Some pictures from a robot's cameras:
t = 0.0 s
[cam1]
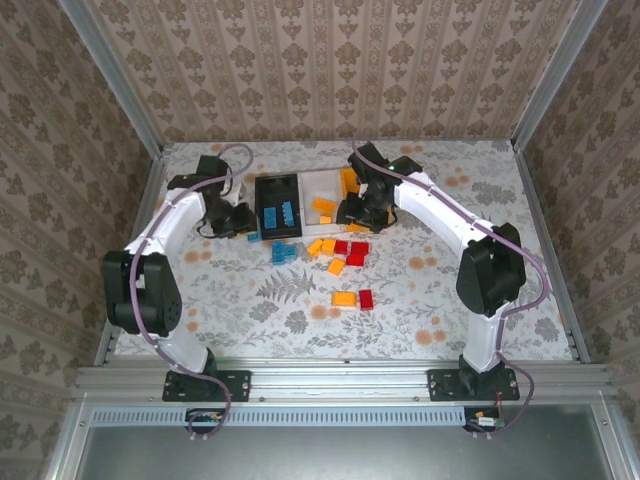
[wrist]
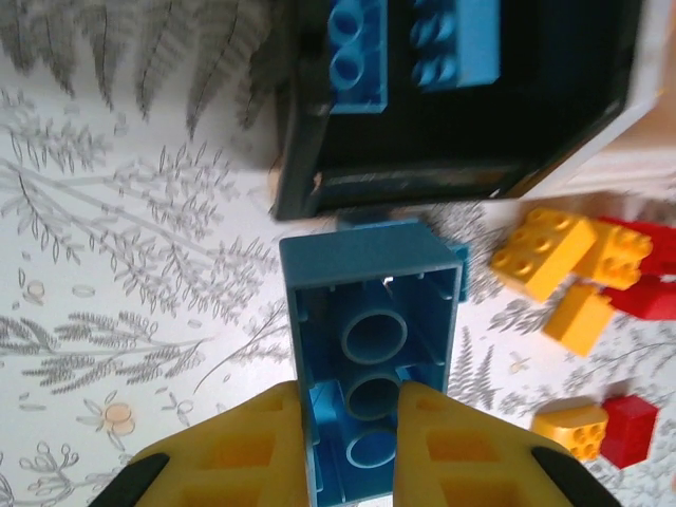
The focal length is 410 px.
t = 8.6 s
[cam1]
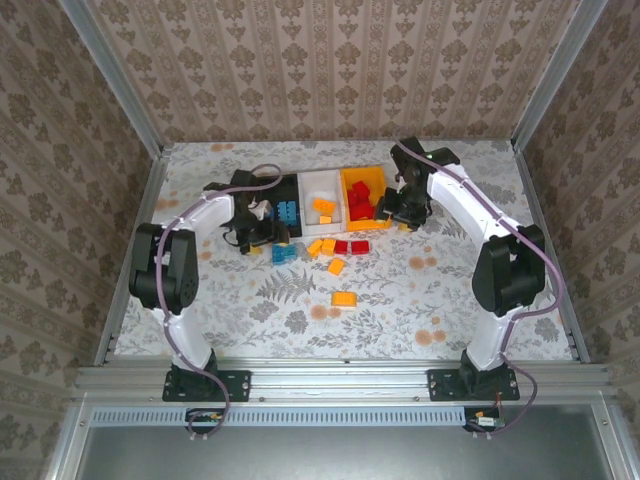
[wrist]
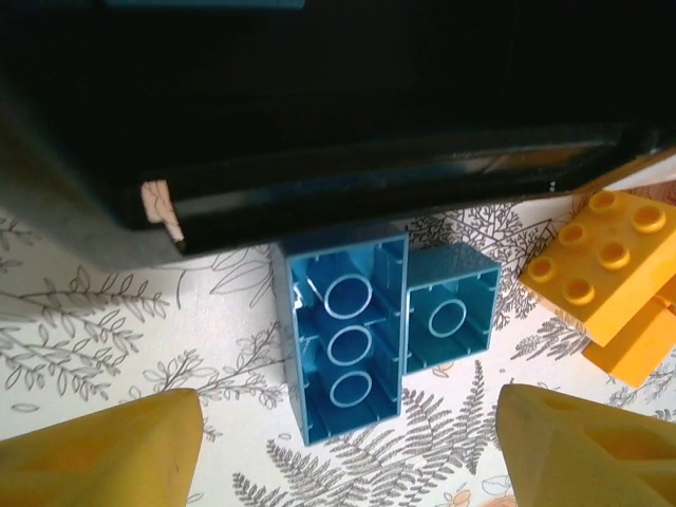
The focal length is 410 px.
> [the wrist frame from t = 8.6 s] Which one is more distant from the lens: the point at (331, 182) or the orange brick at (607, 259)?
orange brick at (607, 259)
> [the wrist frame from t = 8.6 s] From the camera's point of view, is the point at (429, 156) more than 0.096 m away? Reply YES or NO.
NO
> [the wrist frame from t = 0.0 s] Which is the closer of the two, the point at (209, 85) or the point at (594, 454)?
point at (209, 85)
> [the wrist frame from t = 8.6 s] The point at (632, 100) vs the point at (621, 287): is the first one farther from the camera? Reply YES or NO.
NO
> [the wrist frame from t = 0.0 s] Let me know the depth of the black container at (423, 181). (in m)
0.17
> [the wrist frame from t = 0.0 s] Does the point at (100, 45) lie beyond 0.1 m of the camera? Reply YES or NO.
YES
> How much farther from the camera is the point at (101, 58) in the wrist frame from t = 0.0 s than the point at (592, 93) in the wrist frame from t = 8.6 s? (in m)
0.06
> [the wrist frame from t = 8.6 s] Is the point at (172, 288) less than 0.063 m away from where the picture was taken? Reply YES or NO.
NO
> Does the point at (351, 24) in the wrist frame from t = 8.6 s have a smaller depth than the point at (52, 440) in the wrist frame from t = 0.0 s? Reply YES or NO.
YES
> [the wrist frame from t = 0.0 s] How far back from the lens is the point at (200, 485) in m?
0.06
